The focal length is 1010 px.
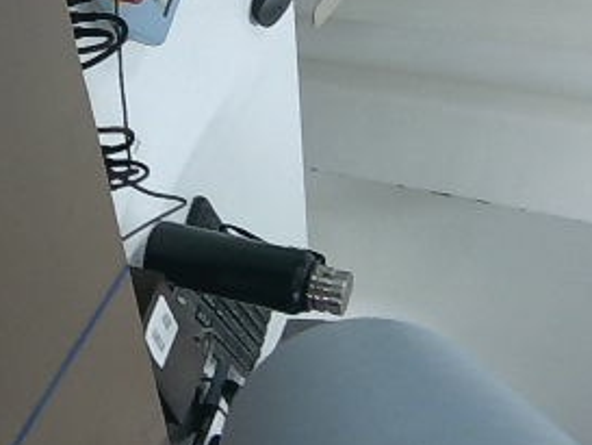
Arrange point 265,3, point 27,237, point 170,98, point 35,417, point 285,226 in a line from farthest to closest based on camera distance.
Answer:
point 285,226 → point 265,3 → point 170,98 → point 35,417 → point 27,237

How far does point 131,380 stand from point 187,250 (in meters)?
0.244

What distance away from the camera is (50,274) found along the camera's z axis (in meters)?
0.703

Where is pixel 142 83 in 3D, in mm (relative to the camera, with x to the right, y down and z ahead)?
(-157, -142, 1021)

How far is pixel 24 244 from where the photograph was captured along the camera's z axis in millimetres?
660

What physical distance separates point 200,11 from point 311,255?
299 mm

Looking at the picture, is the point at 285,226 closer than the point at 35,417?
No

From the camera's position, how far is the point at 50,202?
68.0 cm

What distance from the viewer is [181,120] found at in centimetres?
114.3

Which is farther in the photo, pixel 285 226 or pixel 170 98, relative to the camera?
pixel 285 226

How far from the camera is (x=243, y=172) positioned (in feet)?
4.584

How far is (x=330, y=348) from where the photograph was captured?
249 millimetres

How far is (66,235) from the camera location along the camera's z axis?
2.335 feet

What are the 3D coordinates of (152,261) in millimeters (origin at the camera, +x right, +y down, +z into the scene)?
(-159, 44, 1120)

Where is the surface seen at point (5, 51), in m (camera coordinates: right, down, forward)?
(-0.174, -0.103, 0.587)

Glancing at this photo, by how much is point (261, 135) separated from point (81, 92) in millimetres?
754

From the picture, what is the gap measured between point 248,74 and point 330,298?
38.0 cm

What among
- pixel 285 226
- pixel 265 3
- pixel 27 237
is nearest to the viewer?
pixel 27 237

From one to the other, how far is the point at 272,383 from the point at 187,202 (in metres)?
0.974

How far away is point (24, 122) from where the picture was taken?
627 mm

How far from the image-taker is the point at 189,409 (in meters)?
1.267

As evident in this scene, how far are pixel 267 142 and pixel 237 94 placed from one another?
186 millimetres

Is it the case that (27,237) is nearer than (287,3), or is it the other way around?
(27,237)
